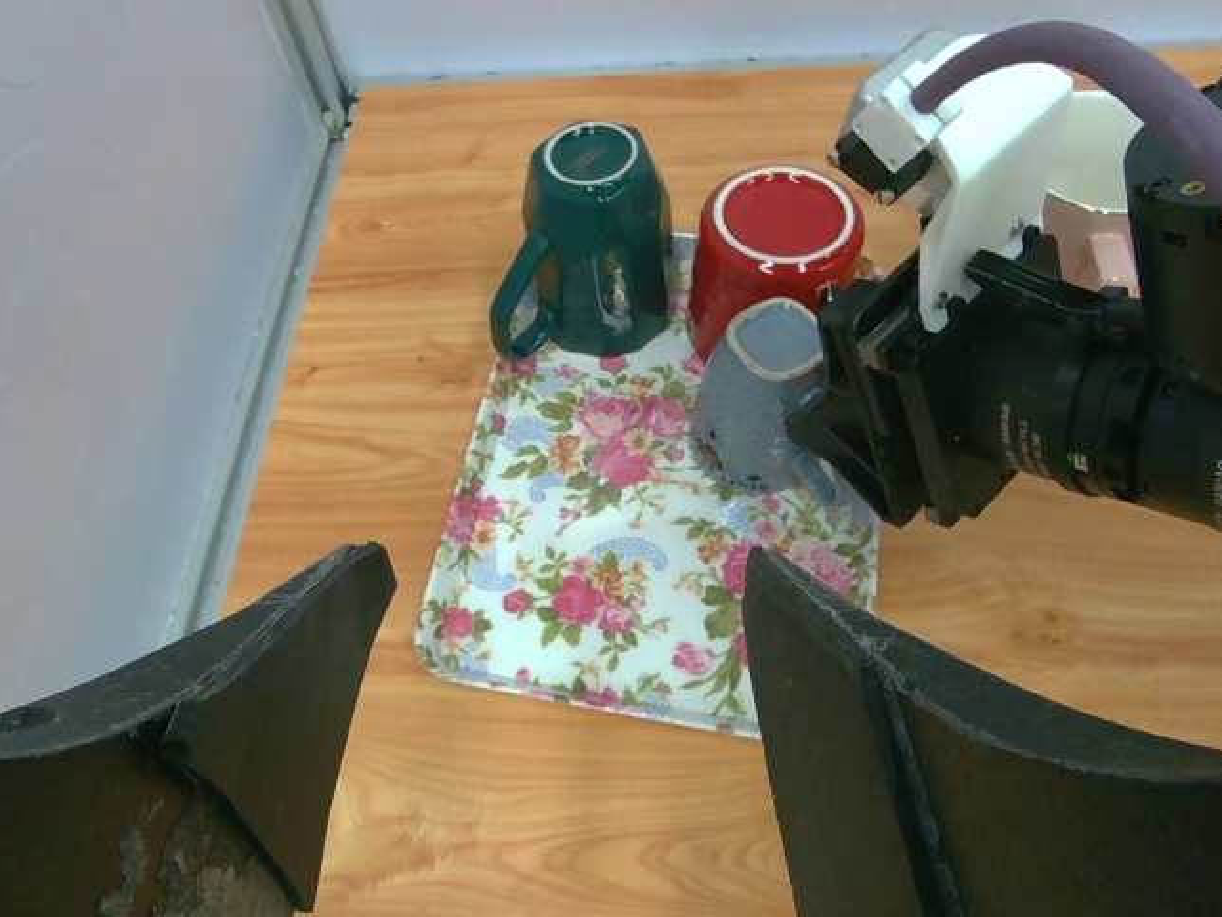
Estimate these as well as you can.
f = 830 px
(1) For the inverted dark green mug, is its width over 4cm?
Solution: yes
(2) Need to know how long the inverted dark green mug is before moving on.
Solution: 12.4cm
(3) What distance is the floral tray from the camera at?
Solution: 41.4cm
